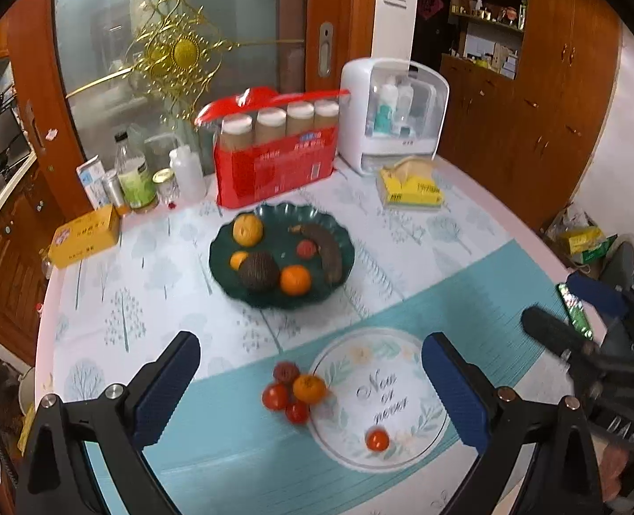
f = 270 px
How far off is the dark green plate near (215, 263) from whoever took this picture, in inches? 16.4 in.
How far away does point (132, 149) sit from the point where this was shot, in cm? 44.0 cm.
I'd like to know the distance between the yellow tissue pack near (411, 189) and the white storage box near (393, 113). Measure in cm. 23.9 cm.
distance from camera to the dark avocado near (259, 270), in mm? 371 mm.
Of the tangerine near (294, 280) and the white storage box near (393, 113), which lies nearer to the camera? The tangerine.
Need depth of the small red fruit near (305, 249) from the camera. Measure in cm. 43.6 cm.
